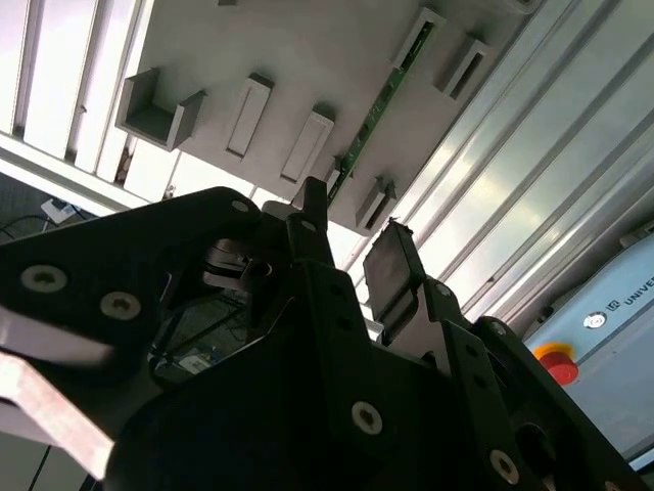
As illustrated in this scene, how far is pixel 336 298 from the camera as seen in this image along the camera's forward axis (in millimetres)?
90

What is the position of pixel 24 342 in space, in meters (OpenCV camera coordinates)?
(-0.047, 0.016, 0.062)

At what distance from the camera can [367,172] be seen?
30.3 cm

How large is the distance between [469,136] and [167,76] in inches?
8.53

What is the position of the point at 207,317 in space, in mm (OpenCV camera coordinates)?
(-421, 269, 1449)

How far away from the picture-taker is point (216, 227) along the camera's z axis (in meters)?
0.101

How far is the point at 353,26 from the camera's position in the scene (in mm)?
253

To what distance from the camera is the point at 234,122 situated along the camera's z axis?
0.277 m

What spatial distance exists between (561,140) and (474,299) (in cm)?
15.4

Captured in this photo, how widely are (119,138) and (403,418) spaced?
309 millimetres

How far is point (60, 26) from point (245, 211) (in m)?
0.255

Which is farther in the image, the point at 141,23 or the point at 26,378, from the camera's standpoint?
the point at 141,23

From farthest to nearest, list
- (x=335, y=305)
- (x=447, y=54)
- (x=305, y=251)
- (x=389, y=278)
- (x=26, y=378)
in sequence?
(x=447, y=54) → (x=389, y=278) → (x=305, y=251) → (x=335, y=305) → (x=26, y=378)

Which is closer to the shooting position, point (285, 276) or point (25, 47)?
point (285, 276)

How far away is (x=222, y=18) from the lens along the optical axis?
0.832 feet

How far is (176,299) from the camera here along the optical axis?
97mm

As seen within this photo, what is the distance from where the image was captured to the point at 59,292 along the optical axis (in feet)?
0.216
